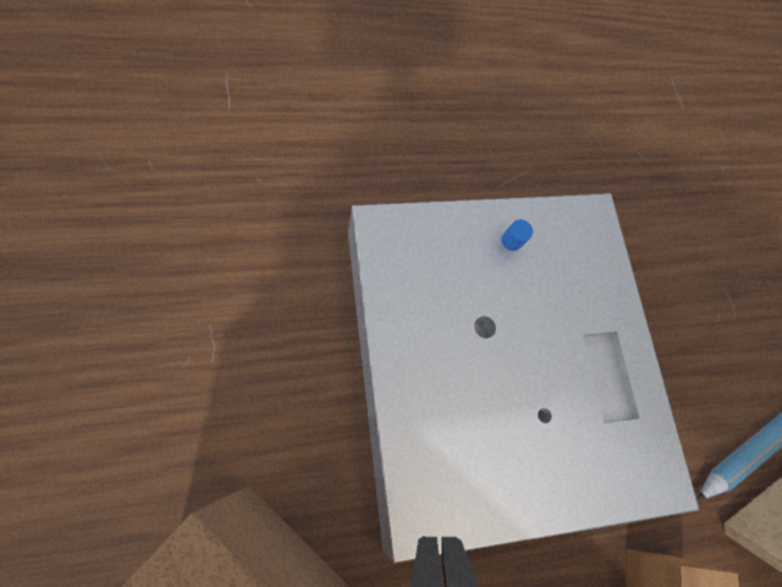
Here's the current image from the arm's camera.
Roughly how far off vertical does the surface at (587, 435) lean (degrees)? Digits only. 90
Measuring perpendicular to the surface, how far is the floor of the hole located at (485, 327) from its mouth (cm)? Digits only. 1.3
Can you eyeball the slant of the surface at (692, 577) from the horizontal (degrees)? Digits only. 0
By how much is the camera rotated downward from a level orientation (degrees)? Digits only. 70
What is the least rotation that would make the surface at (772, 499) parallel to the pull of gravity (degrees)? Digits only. 35
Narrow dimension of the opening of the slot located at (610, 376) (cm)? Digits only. 1.5
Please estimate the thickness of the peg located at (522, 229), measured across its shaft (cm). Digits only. 0.9
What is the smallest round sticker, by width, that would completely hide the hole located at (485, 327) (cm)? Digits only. 0.9
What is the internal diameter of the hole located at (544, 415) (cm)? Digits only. 0.6
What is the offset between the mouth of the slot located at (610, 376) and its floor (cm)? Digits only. 0.5
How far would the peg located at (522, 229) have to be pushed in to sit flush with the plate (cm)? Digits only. 1.1
